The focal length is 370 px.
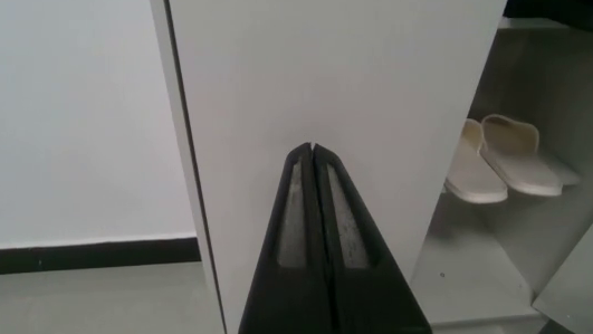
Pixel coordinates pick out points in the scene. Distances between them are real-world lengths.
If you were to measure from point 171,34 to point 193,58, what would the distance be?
0.02 meters

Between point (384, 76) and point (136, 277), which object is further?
point (136, 277)

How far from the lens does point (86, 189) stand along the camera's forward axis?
0.67 m

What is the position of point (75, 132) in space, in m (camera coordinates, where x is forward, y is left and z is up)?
(0.604, 0.373, 0.059)

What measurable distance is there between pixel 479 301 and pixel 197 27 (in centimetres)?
61.1

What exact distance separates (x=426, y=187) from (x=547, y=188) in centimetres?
19.8

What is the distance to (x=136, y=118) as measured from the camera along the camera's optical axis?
1.972 ft

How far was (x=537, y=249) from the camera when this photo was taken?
60.6 cm

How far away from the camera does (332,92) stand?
0.30 metres

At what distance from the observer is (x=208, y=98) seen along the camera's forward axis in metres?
0.28

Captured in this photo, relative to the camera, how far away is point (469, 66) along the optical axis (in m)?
0.30

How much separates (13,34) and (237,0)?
1.490 ft

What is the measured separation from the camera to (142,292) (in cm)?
74.7

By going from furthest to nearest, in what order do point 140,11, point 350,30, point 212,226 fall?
point 140,11
point 212,226
point 350,30

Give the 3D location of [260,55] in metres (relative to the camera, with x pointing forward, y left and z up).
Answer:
(0.271, 0.027, 0.082)

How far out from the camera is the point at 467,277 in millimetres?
646

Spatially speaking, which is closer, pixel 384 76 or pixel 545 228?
pixel 384 76

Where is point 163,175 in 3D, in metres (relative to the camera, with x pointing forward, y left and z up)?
(0.673, 0.247, -0.016)

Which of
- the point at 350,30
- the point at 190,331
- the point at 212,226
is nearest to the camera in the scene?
the point at 350,30

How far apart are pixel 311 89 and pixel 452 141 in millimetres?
150

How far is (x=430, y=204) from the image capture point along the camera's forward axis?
39.8 centimetres

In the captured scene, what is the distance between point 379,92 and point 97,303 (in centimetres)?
71.8

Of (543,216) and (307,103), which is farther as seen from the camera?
(543,216)
